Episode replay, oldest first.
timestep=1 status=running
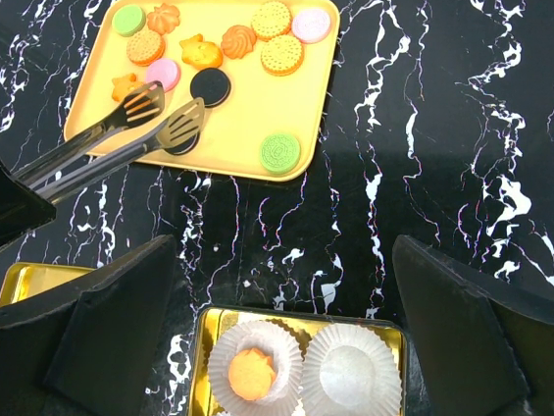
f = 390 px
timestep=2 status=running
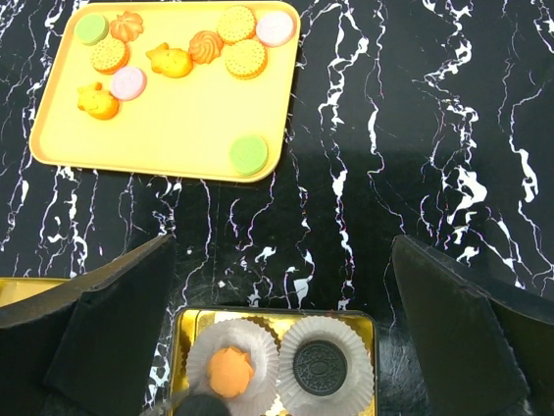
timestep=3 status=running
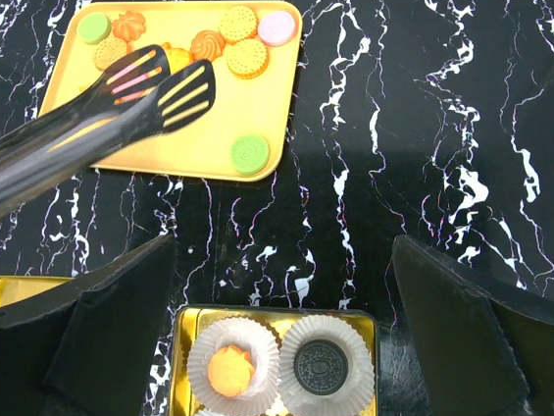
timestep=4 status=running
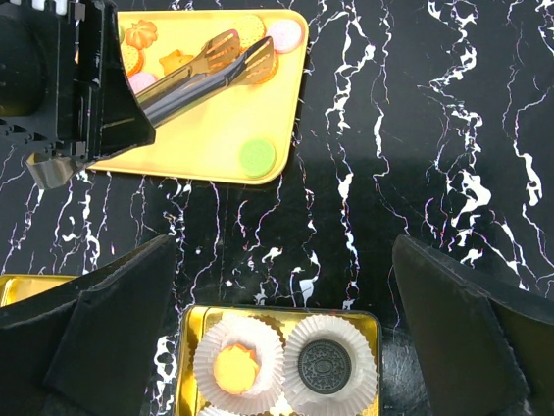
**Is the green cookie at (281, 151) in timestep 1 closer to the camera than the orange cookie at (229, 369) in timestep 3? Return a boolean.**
False

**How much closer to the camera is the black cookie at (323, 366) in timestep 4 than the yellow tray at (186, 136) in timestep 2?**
0.093 meters

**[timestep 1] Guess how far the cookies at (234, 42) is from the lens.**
0.441 meters

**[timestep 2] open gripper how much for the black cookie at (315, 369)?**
0.046 meters

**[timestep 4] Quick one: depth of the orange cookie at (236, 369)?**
0.346 meters

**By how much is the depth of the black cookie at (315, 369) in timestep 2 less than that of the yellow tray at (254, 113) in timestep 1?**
0.089 meters

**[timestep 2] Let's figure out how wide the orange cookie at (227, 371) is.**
0.039 meters

